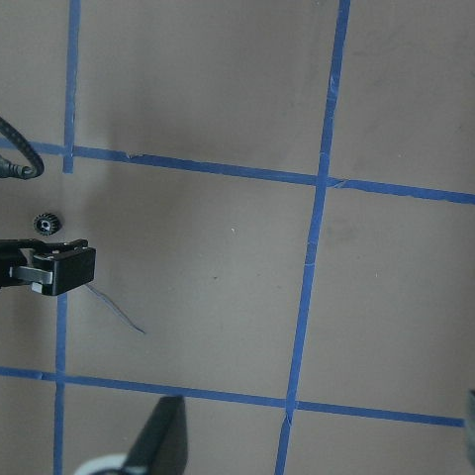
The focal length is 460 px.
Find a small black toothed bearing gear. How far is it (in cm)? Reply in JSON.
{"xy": [47, 225], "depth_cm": 45.0}
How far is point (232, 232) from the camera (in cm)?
45.8
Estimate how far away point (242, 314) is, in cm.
47.5
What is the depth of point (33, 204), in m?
0.45
